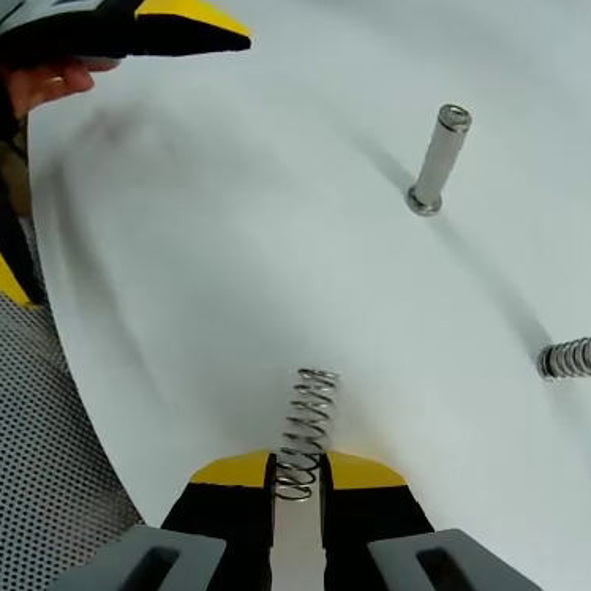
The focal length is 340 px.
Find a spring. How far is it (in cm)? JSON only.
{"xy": [310, 417], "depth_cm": 12.4}
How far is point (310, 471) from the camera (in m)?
0.114
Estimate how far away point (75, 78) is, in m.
0.113
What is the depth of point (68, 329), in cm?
15.0
